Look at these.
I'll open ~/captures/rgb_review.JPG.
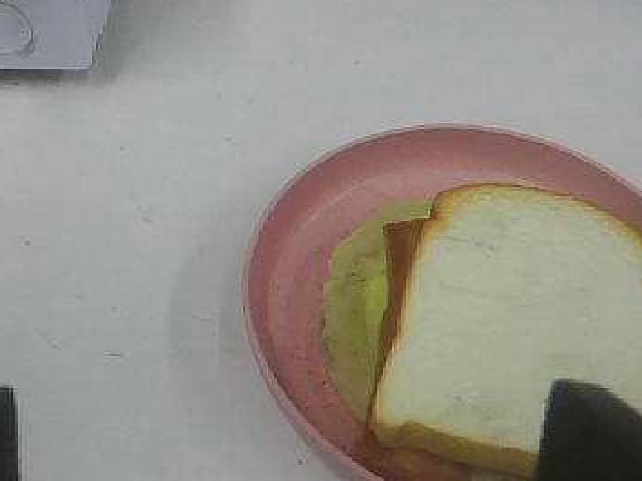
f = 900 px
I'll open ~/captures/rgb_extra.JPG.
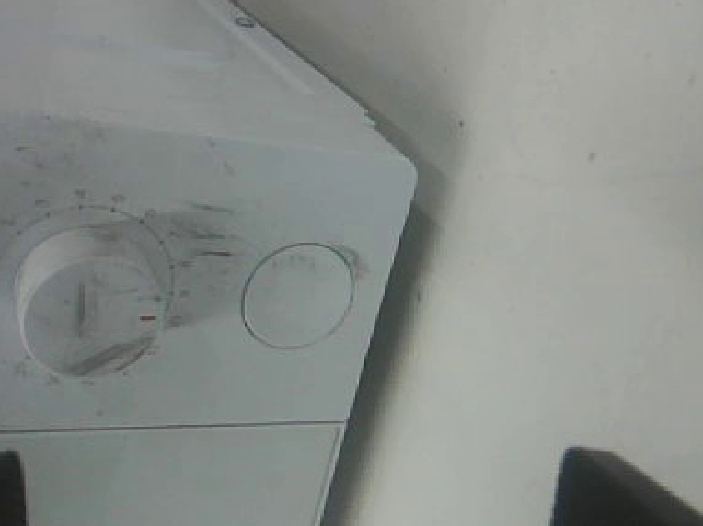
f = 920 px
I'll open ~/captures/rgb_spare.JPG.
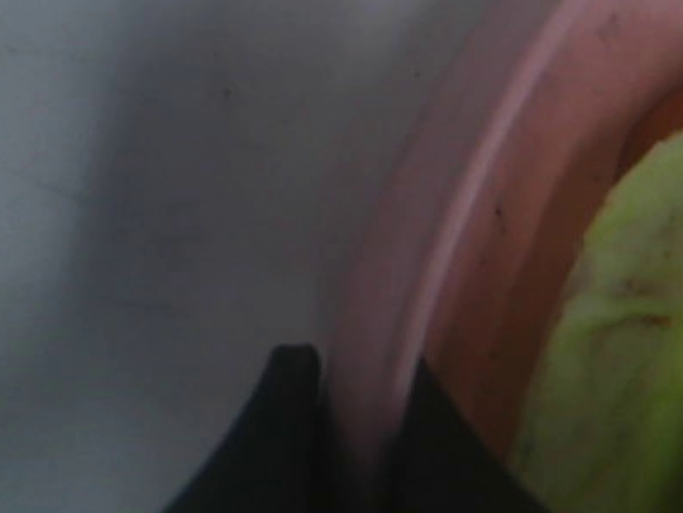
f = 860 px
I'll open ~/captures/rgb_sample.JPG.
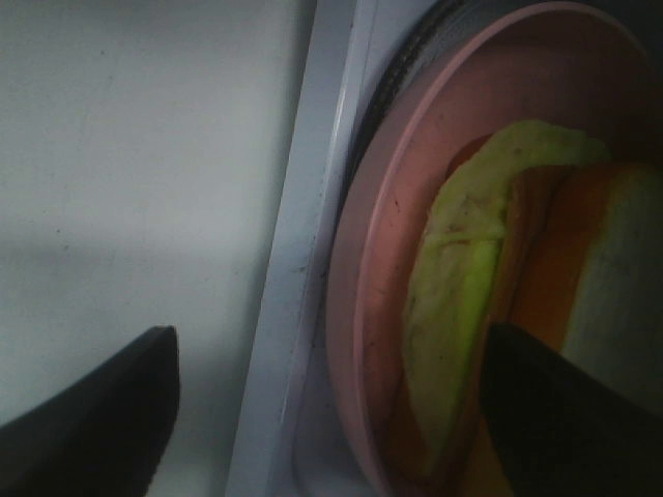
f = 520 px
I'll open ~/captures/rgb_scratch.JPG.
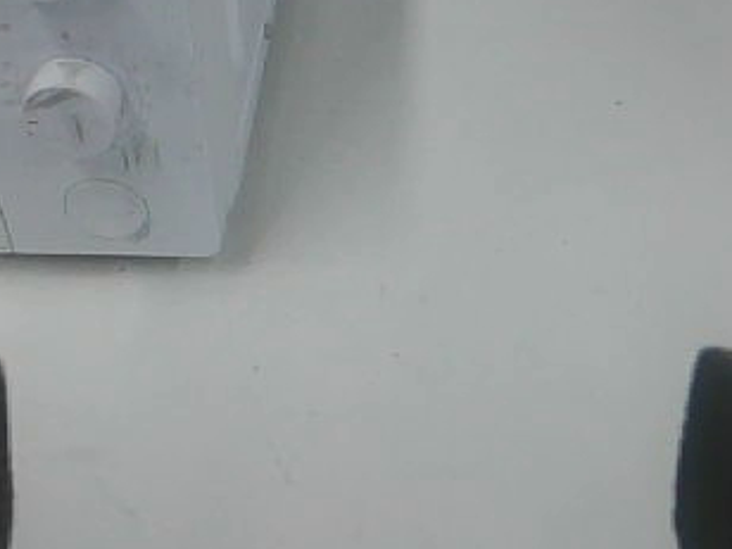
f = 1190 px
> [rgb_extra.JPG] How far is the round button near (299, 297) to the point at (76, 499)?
9 centimetres.
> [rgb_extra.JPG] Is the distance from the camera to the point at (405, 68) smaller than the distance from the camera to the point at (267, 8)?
Yes.
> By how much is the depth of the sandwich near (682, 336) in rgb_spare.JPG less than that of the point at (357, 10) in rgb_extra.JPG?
23 centimetres.
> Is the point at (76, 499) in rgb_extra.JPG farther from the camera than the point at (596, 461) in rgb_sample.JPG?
Yes.
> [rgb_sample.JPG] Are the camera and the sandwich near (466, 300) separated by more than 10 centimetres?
Yes.
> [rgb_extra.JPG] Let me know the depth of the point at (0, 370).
24 centimetres.
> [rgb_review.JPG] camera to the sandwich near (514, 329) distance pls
36 centimetres.
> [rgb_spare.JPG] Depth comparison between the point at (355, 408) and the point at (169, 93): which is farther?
The point at (169, 93).
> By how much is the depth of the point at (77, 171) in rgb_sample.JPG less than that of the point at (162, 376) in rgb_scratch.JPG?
32 centimetres.
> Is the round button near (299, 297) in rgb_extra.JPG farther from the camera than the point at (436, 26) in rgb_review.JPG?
No.
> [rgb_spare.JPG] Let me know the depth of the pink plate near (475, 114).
9 centimetres.
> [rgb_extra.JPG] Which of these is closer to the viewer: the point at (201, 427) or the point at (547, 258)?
The point at (547, 258).
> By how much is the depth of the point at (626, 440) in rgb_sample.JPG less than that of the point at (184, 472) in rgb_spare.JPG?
8 centimetres.
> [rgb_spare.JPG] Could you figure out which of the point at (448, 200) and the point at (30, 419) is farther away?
The point at (30, 419).
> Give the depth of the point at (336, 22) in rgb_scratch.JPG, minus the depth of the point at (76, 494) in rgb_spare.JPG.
51 centimetres.
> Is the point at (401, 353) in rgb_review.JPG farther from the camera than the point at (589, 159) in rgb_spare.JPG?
Yes.
